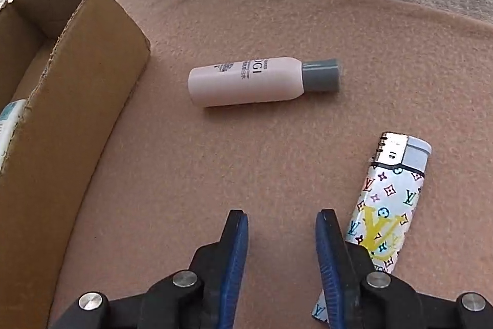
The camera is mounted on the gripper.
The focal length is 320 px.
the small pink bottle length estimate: 7 cm
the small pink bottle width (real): 2 cm
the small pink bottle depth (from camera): 14 cm
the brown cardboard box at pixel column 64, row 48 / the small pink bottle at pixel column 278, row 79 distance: 10 cm
